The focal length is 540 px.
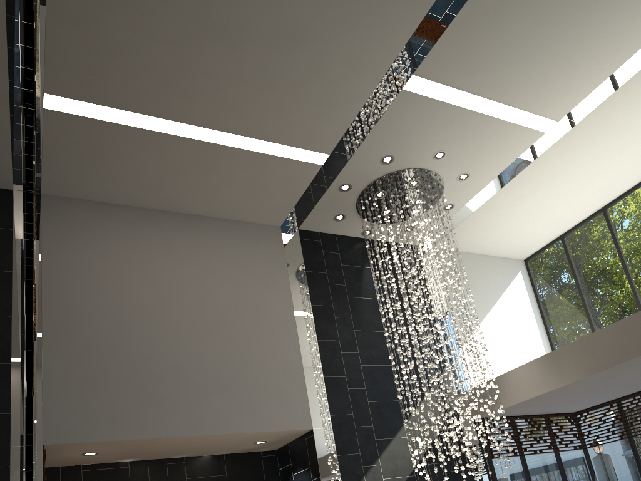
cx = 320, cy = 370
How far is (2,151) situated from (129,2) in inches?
93.8

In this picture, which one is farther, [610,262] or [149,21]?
[610,262]

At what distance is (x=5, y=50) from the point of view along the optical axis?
481cm

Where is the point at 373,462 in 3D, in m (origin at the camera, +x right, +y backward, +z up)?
(0.73, -7.46, -1.27)

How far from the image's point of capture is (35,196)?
6587 millimetres

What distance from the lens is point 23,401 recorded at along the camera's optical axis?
18.9 ft

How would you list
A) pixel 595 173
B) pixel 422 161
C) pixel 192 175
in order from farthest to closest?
1. pixel 595 173
2. pixel 422 161
3. pixel 192 175

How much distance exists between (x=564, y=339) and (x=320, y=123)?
6159 millimetres

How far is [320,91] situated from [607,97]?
3.64 meters

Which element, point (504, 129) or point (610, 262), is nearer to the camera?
point (504, 129)

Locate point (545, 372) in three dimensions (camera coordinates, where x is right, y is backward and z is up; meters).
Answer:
(3.10, -7.44, -0.04)

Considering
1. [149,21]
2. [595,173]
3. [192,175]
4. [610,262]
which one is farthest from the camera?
[610,262]

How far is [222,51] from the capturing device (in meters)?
5.17

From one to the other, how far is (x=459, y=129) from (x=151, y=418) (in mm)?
5171

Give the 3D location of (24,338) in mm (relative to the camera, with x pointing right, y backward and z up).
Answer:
(-3276, -5967, 351)

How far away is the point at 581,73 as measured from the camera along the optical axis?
6.19m

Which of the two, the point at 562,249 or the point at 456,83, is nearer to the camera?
the point at 456,83

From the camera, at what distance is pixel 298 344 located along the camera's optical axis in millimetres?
7575

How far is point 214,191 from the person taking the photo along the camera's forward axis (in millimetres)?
7129

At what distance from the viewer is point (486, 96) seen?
6285mm

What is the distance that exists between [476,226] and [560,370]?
3108mm

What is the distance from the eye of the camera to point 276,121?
6.13 meters

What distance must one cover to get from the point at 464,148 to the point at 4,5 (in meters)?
5.24
